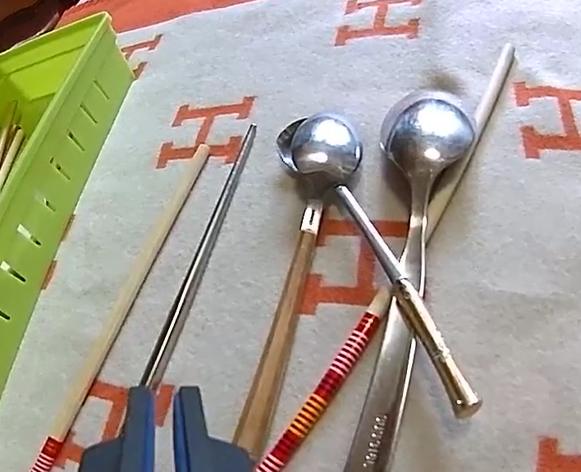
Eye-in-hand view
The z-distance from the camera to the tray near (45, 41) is 29.1 cm.
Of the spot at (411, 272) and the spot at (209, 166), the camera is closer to the spot at (411, 272).
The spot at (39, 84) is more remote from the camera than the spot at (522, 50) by 10.8 cm.
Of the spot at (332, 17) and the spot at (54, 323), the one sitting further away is the spot at (332, 17).
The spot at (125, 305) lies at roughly 20.0 cm from the camera.
